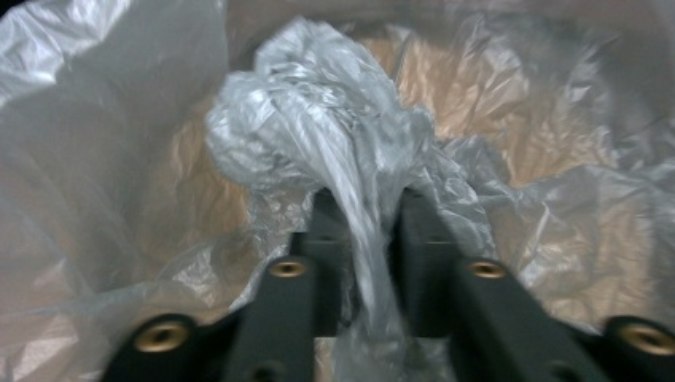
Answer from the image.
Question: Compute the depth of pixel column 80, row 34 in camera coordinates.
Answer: 9.1 cm

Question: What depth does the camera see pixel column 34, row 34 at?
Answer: 8.6 cm

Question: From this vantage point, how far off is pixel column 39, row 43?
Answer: 8.6 cm

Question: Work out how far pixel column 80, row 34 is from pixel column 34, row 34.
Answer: 0.9 cm

